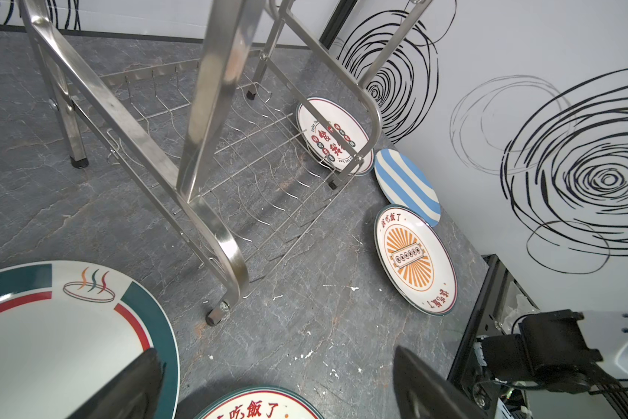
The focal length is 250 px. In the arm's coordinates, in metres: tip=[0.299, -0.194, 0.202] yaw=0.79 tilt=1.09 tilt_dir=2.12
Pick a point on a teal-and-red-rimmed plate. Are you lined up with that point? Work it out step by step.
Teal-and-red-rimmed plate: pixel (34, 332)
Where the gripper would land if it went straight down: (190, 378)
Gap right in the picture ≈ -0.132 m
Gap up in the picture ≈ 0.030 m
Picture right, in the arm's axes = (cos(yaw), sin(yaw)) = (cos(0.79), sin(0.79)) = (0.704, 0.710)
Picture up, in the arm's axes = (-sin(yaw), cos(yaw)) = (-0.710, 0.704)
Move = gap right × picture right + gap up × picture up = -0.132 × (0.704, 0.710) + 0.030 × (-0.710, 0.704) = (-0.114, -0.073) m
Target = tip + move = (0.299, -0.194) + (-0.114, -0.073) = (0.185, -0.267) m
Length of the move = √((-0.114)² + (-0.073)²) = 0.135 m
Lined up (within 0.02 m)? 0.135 ≥ 0.02, so no
